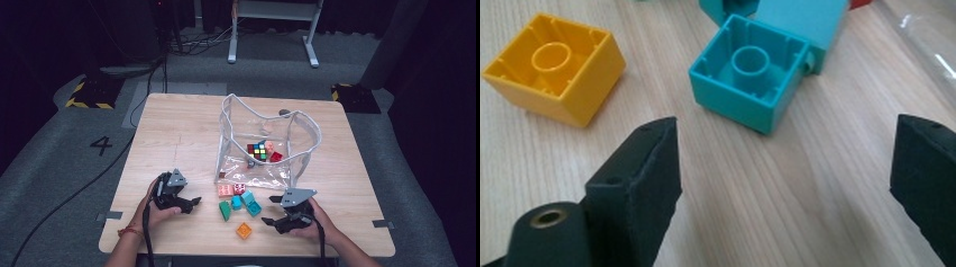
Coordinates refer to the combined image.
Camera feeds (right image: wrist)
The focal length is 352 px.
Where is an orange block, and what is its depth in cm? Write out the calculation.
Position in the image: (554, 70)
Endpoints: (533, 111), (578, 22)
Apparent size = √((578 − 533)² + (111 − 22)²) = 100 px
True size ≈ 3.6 cm
Depth = focal length × true size / apparent size = 352 × 3.6 / 100 = 12.7 cm
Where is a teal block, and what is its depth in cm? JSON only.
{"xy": [752, 73], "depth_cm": 11.8}
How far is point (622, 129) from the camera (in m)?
0.13
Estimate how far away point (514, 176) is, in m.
0.12
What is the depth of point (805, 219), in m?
0.12
